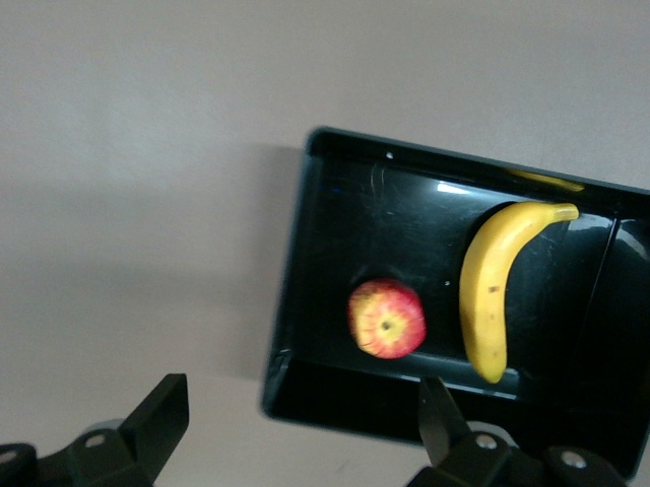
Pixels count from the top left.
Which way must the apple at <384, 308> move to reach the banana at <493, 251>, left or right?
Right.

Suppose the fingers open to 160 mm. Is the apple at <384, 308> too wide to slip between them? Reply YES or NO.
NO.

